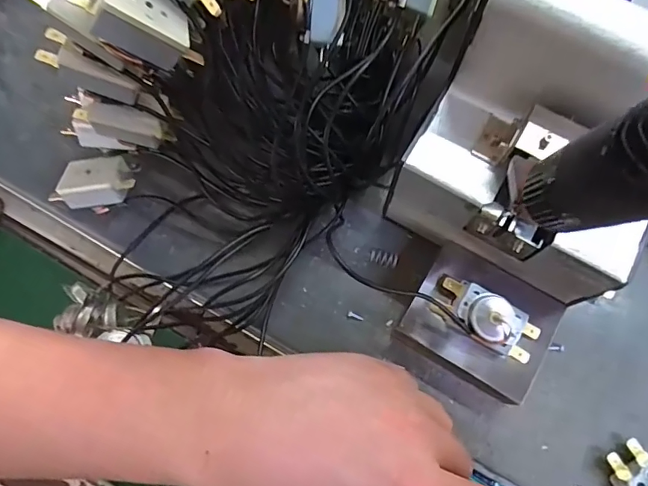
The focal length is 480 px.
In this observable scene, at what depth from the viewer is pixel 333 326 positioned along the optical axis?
0.309m

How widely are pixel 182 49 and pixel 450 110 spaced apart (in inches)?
5.60

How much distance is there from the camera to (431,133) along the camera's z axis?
25.6 cm

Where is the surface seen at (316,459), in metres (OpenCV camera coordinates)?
(-0.003, 0.086, 0.191)

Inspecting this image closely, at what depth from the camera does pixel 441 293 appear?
0.950 feet

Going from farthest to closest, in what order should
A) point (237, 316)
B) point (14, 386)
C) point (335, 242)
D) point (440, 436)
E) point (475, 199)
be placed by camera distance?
1. point (335, 242)
2. point (237, 316)
3. point (475, 199)
4. point (440, 436)
5. point (14, 386)

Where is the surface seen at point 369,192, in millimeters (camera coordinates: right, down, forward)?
(31, -35, 330)

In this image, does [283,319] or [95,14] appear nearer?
[95,14]

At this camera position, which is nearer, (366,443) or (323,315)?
(366,443)

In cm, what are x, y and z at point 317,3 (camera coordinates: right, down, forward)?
(-0.3, -12.2, 24.4)

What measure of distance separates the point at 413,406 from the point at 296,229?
0.134 m

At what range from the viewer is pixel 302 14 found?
0.806 feet

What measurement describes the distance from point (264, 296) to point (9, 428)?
0.148 meters

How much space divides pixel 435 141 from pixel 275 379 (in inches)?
5.77

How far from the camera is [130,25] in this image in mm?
200

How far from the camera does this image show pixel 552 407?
28.7 cm

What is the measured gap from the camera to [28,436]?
17.9 cm

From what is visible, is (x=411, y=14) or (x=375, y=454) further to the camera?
(x=411, y=14)

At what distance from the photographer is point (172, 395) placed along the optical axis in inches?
7.38

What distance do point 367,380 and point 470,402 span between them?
0.361ft

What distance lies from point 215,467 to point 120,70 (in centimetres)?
19.2

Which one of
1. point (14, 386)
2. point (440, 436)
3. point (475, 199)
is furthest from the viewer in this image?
point (475, 199)

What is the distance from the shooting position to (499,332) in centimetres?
26.5
